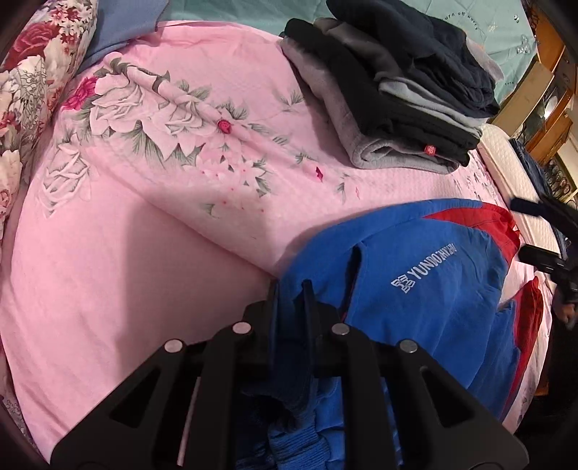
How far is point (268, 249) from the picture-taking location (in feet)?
0.473

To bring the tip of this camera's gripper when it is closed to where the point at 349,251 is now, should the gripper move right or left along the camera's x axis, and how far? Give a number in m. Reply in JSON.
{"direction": "right", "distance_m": 0.039}

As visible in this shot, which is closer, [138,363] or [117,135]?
[138,363]

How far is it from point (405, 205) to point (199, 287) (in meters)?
0.180

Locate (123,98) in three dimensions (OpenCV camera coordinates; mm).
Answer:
(-167, -133, 147)

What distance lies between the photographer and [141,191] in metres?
0.129

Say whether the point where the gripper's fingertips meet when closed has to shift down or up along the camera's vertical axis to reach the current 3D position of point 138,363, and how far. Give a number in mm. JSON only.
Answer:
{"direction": "down", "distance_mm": 40}

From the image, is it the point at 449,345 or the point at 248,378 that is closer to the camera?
the point at 248,378

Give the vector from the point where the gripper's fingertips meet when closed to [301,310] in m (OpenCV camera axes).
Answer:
(0.006, 0.004, -0.028)

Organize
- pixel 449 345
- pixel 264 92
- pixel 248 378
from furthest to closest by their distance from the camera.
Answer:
pixel 264 92 → pixel 449 345 → pixel 248 378

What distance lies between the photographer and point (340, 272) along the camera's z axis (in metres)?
0.133

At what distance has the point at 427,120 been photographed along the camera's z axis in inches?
6.02

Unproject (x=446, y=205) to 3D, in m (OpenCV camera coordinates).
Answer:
(0.197, -0.030, 0.227)

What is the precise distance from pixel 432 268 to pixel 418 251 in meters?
0.020

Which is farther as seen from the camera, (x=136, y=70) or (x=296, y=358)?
(x=136, y=70)

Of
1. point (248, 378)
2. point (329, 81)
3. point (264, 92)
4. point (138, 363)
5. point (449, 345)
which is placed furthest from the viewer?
point (264, 92)

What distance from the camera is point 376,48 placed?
135 mm

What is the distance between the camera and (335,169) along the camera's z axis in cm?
19.0

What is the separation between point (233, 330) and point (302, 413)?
59 millimetres

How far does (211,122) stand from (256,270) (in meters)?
0.129

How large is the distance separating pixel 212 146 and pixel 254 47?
0.645 ft

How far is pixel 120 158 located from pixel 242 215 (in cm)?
11.2

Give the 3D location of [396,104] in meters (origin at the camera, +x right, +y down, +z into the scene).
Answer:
(0.084, -0.098, 0.139)

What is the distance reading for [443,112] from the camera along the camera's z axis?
0.157 meters

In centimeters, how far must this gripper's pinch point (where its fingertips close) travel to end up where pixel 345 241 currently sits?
4.5

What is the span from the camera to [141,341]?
9.4 cm

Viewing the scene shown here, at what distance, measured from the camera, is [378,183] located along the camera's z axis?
212mm
